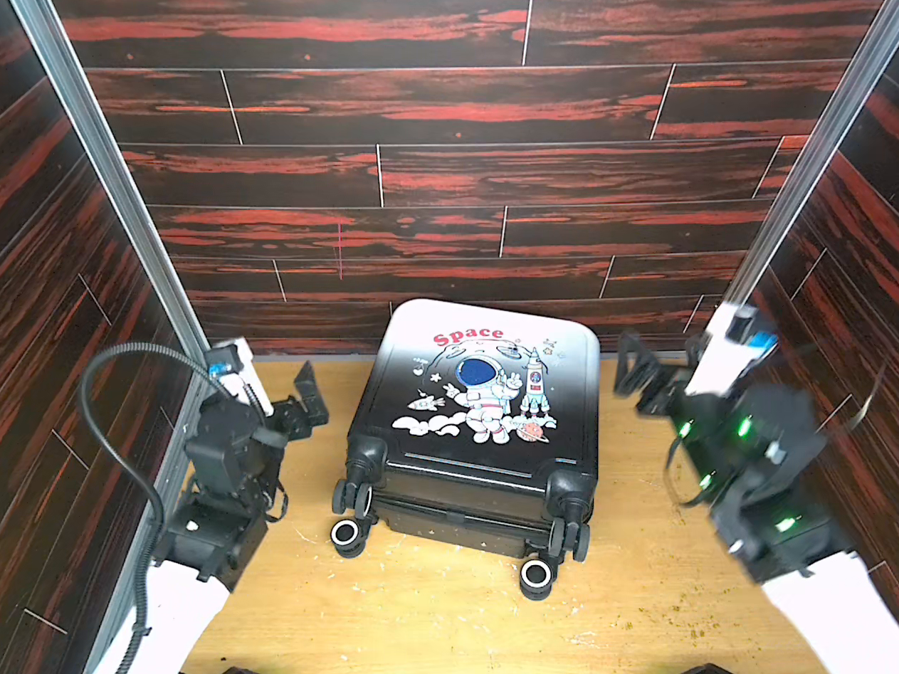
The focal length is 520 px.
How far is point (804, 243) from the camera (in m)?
0.930
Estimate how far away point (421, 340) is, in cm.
93.5
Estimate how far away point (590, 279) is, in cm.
107.9
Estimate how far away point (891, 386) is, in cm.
74.8
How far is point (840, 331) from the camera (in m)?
0.842
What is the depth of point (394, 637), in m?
0.841
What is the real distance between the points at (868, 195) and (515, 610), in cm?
83.9
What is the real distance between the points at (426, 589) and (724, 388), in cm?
56.2
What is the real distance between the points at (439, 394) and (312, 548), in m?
0.362
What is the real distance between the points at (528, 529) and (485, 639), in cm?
20.0
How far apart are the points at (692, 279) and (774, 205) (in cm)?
19.0
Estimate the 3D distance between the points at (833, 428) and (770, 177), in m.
0.452
